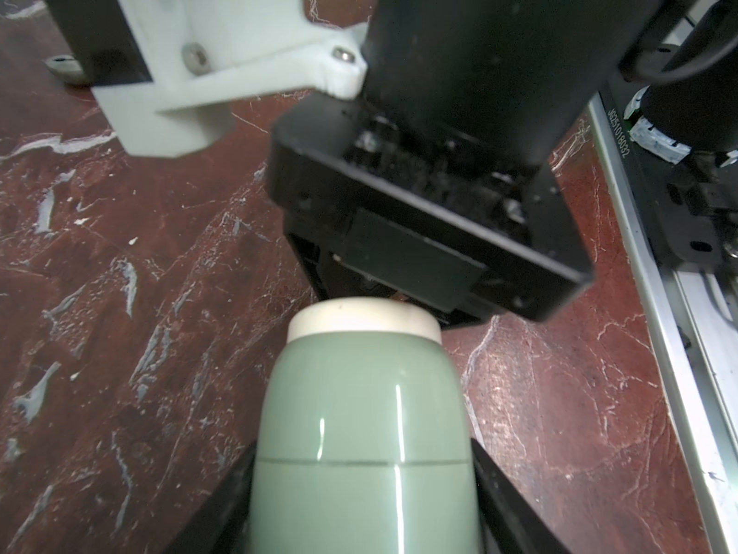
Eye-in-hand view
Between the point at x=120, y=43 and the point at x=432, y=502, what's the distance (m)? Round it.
About 0.13 m.
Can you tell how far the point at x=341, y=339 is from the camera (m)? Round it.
About 0.08 m.
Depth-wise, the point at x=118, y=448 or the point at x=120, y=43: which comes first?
The point at x=120, y=43.
